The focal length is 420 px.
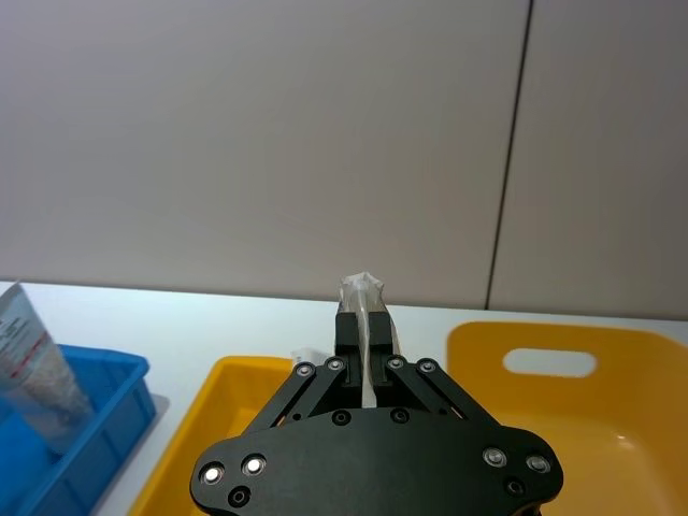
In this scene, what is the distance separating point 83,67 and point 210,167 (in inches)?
6.76

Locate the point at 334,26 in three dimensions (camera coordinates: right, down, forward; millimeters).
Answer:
(-11, -230, 417)

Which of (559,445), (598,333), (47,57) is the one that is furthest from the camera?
(47,57)

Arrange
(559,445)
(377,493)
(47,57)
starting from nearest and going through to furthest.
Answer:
(377,493)
(559,445)
(47,57)

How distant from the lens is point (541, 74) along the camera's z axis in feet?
1.37

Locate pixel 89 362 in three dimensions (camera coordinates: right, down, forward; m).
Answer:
(-0.263, 0.108, 0.429)

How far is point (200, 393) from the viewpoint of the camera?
1.259ft

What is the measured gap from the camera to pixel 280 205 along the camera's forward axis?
53.7 cm

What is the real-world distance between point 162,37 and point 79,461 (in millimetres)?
415

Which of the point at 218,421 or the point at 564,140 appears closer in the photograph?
the point at 218,421

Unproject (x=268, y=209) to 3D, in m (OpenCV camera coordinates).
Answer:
(-0.100, -0.062, 0.542)

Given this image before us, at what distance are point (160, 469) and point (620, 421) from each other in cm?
41.5

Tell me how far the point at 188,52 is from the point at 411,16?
23.5 centimetres

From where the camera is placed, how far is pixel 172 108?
0.48m

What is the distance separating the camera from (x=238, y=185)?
52.9 centimetres

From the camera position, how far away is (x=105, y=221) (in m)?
0.59

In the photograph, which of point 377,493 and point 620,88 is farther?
point 620,88

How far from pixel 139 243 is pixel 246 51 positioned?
0.32m

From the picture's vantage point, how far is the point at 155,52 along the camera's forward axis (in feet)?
1.48

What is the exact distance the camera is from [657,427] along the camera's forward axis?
0.38 metres

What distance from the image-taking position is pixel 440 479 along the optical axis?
0.10m

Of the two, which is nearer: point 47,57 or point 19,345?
point 19,345
